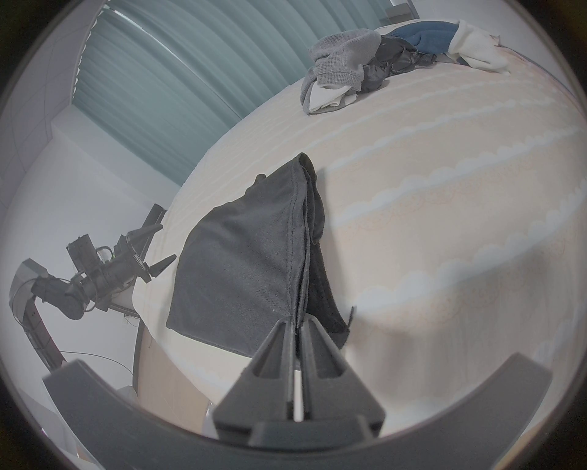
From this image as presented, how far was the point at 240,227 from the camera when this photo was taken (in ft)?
0.61

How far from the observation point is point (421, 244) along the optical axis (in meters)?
0.09

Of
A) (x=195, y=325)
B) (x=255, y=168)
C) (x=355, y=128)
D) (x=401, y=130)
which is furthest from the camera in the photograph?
(x=255, y=168)

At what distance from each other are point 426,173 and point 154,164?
9.524ft

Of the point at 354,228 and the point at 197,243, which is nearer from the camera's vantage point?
the point at 354,228

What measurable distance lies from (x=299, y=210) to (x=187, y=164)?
2.42 meters

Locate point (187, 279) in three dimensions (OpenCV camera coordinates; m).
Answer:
(-0.166, 0.069, 0.217)

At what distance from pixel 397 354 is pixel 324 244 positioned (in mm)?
98

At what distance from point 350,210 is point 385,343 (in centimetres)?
10.6

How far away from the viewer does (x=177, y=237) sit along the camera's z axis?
0.44 m

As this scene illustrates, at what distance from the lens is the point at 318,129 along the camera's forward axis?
0.24 metres

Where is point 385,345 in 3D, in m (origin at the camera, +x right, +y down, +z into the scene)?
(0.056, 0.066, 0.076)

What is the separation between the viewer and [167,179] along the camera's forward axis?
202.9cm

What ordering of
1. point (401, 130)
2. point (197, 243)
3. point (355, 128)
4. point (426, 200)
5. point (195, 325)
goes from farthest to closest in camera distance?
point (197, 243), point (355, 128), point (195, 325), point (401, 130), point (426, 200)

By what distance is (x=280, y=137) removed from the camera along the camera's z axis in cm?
32.3

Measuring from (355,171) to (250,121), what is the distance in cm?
86.2

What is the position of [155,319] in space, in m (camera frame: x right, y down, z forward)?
(-0.348, 0.213, 0.293)

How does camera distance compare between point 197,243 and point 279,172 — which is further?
point 197,243

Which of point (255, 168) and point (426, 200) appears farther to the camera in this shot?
point (255, 168)

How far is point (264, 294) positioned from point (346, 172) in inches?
5.79

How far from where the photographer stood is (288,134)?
30.5 cm

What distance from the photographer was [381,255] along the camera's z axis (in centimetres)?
10.5

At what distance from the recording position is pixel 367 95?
219mm
